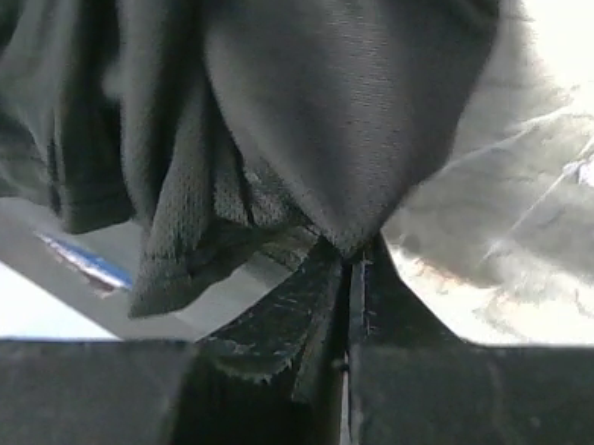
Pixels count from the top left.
Depth to the point at (372, 172), please.
The picture puts the point at (372, 172) at a depth of 124mm.

Depth to the point at (281, 78), please.
The picture puts the point at (281, 78) at a depth of 134mm.

Depth to the point at (187, 38), please.
The picture puts the point at (187, 38) at a depth of 144mm.

